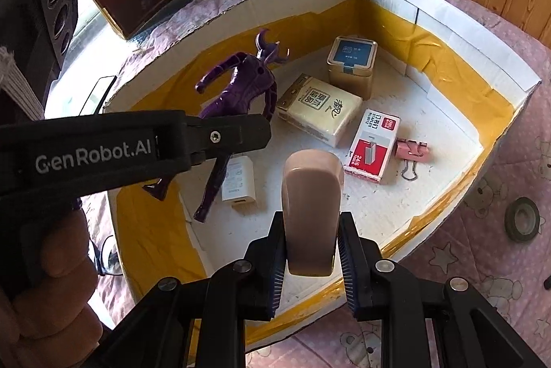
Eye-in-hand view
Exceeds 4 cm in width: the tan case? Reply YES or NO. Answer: NO
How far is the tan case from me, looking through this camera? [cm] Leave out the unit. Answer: 9.4
